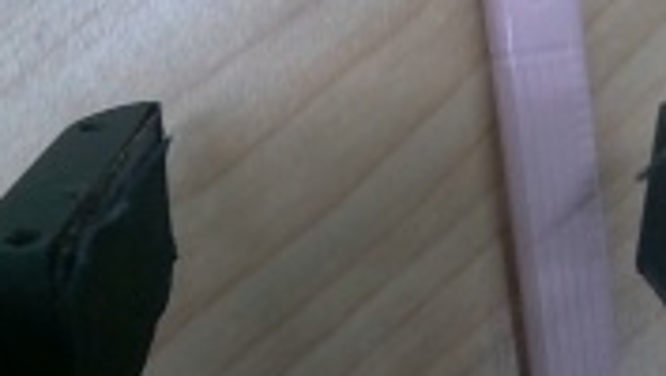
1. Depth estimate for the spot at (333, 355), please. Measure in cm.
12.3
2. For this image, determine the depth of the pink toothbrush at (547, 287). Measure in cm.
11.7
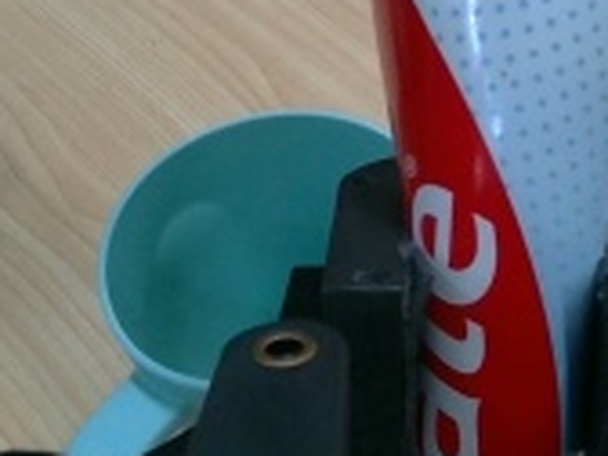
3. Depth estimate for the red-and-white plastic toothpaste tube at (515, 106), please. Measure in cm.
6.7
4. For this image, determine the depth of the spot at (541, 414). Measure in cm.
8.0
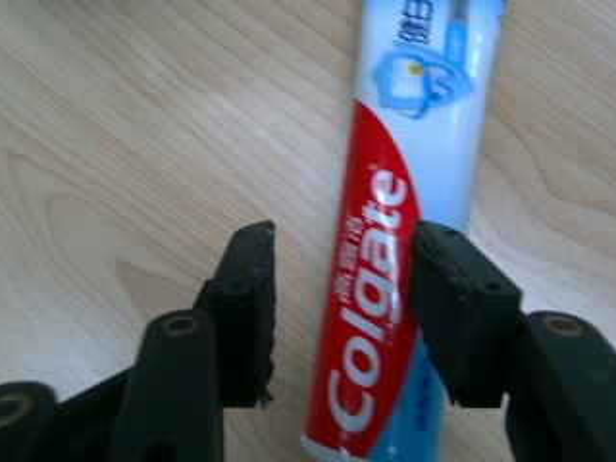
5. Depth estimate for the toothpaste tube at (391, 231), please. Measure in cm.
11.1
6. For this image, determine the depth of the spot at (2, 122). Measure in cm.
17.7
